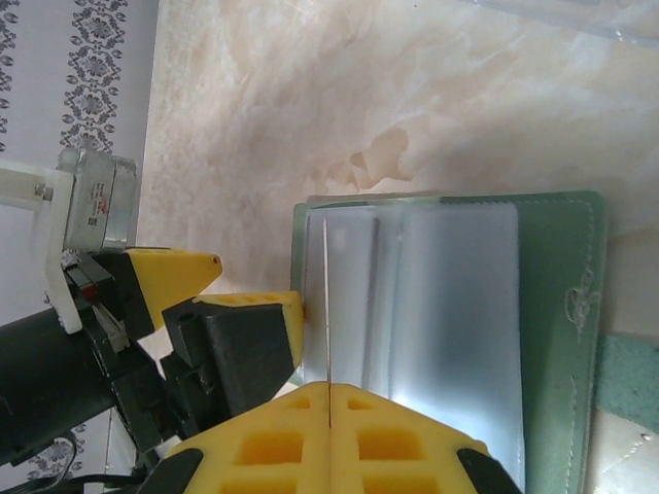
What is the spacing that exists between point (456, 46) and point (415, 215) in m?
0.071

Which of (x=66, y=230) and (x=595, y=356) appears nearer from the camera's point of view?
(x=595, y=356)

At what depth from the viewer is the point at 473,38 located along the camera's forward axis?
0.159 meters

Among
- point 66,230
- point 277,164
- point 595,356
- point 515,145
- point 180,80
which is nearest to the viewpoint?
point 595,356

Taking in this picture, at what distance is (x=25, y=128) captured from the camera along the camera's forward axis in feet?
1.865

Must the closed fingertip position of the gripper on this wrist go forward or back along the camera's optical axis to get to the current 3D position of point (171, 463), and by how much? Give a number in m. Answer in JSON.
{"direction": "back", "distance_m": 0.033}

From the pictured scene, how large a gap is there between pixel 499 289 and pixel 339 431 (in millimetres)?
90

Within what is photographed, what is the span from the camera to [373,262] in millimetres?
183

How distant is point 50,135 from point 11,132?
1.77 inches

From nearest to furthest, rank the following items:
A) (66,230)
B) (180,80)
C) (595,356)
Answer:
(595,356), (66,230), (180,80)

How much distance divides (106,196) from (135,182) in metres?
0.014

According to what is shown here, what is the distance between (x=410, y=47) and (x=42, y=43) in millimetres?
629

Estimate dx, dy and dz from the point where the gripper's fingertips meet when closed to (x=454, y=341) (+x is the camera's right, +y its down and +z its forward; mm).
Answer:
(45, -3, 54)

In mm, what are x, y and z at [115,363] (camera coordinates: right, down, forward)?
(-90, 48, 170)

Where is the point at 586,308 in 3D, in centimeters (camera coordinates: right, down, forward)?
(7.7, 1.7, 12.0)

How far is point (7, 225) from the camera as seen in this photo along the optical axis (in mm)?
559

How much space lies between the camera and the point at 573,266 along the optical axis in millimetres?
124

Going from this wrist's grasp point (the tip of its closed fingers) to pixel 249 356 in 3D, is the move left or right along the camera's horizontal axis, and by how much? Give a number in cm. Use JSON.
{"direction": "left", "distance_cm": 3.5}

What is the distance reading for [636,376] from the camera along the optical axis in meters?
0.108

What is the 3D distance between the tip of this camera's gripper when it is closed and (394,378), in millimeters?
82

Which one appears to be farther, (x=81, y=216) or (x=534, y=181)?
(x=81, y=216)

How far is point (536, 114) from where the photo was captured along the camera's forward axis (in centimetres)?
13.6

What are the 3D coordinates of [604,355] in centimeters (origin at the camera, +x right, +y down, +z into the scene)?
(7.9, 3.0, 11.5)

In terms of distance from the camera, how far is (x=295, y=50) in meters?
0.270

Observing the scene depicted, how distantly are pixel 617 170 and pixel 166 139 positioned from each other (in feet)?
1.667

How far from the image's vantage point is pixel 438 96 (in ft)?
0.560

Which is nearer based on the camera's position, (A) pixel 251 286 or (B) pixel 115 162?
(B) pixel 115 162
